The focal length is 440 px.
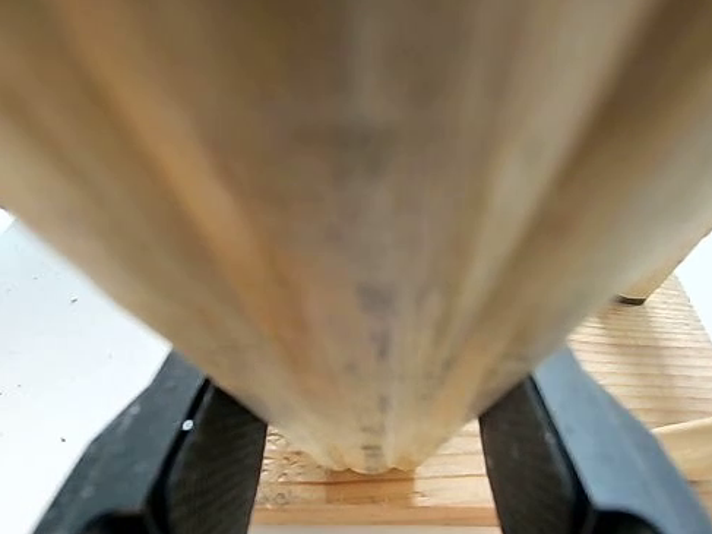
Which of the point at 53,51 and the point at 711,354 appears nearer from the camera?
the point at 53,51

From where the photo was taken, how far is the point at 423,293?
0.048m

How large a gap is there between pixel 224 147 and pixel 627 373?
18.6cm

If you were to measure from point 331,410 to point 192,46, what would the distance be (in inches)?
2.11

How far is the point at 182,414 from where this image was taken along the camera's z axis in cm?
6.4

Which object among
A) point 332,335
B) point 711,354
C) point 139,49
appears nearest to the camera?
point 139,49

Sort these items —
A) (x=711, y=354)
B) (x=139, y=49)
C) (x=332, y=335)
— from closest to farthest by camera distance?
1. (x=139, y=49)
2. (x=332, y=335)
3. (x=711, y=354)

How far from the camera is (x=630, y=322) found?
186 millimetres

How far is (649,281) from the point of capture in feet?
0.615

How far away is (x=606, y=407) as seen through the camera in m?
0.060

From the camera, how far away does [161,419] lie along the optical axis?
0.211 ft

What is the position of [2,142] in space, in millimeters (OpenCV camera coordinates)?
(-28, -10, 37)

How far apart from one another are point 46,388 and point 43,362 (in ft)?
0.042

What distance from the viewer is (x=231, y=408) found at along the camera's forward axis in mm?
73

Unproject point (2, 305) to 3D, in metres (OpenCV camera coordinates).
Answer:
(-0.157, 0.017, 0.208)

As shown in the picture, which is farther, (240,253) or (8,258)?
(8,258)

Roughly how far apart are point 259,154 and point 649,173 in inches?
1.34

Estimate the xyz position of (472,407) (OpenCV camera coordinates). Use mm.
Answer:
(20, 24, 75)

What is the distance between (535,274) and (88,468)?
61 millimetres

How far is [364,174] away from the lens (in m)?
0.037

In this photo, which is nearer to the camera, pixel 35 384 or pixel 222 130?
pixel 222 130

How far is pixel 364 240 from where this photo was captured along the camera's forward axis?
1.67 inches
